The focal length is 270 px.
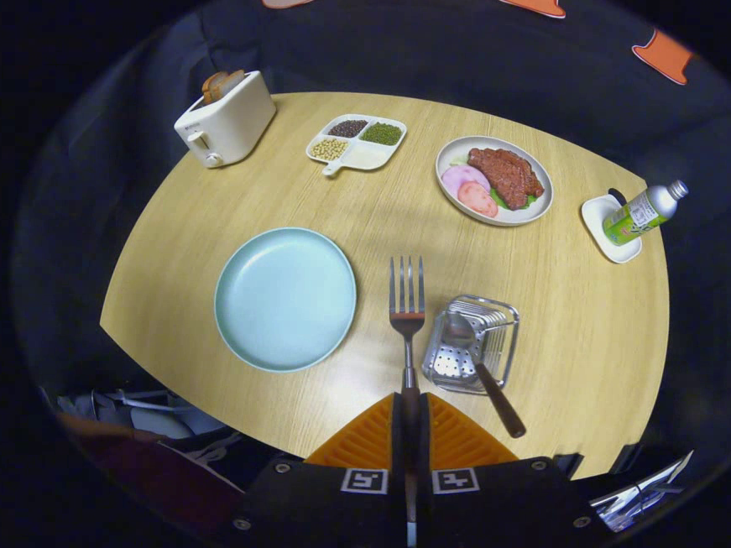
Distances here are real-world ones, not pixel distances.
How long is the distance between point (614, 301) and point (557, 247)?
0.142 metres

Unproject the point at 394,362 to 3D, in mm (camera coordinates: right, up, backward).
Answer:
(33, -124, -317)

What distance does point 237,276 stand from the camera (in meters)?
0.364

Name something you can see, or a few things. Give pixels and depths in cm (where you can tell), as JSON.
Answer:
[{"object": "spoon", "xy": [480, 362]}, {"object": "blue plate", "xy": [285, 299], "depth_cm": 35.2}, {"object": "fork", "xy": [414, 311]}]

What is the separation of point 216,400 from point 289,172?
0.431 m

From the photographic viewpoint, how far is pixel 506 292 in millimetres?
328

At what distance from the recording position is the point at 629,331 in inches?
10.78

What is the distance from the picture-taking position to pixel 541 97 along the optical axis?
382 millimetres

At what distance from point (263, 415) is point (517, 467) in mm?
348

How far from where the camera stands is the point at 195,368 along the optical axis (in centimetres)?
33.8

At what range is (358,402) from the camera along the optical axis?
0.303 metres

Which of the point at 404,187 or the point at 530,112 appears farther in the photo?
the point at 530,112

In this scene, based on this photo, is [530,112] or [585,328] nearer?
[585,328]

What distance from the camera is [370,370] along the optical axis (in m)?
0.316

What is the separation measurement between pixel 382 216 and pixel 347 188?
0.269 feet

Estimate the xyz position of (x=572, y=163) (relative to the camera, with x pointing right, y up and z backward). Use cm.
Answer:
(39.8, 26.6, -39.0)

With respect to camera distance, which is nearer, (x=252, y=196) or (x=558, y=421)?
(x=558, y=421)

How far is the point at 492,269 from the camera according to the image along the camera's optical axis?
34.2cm
